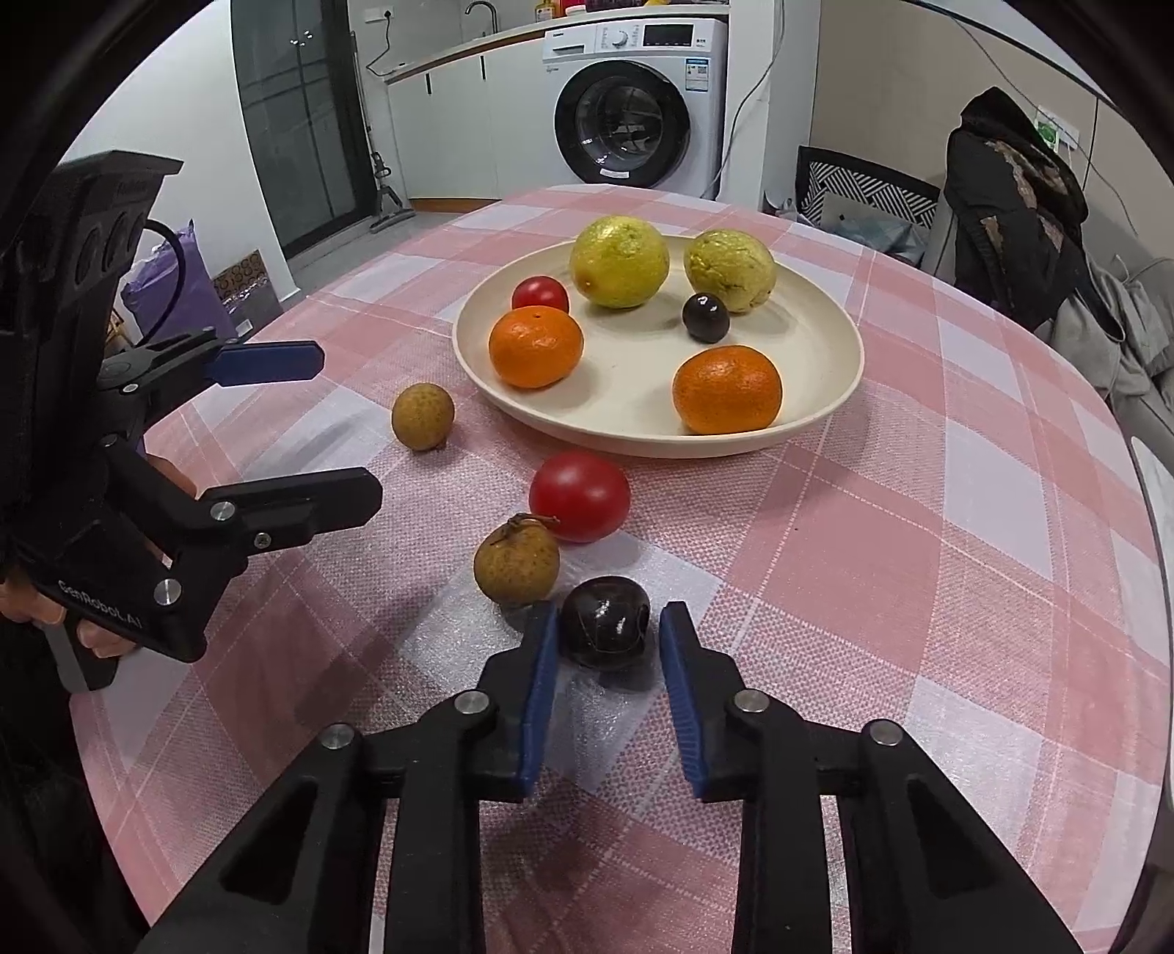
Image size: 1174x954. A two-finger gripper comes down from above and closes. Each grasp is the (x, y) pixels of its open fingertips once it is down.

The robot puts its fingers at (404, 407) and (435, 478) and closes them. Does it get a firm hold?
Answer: Yes

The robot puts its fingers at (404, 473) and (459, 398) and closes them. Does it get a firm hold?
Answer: No

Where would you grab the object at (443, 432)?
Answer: [[388, 412], [464, 470]]

